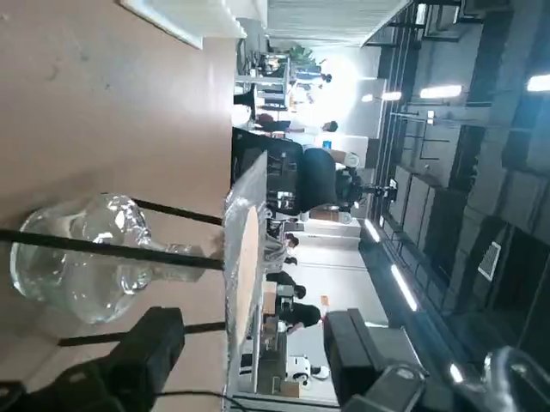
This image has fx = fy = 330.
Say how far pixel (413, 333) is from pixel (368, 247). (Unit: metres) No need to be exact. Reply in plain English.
Just about 1.8 meters.

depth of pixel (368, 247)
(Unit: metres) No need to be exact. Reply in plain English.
I'd say 6.5 meters.

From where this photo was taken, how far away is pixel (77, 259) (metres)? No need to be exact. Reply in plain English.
0.2 meters.

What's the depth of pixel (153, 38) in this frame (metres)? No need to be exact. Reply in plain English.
Maybe 0.3 meters.

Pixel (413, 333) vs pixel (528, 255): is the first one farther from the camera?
Yes.

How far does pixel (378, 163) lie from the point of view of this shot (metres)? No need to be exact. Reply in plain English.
That's 6.0 meters.

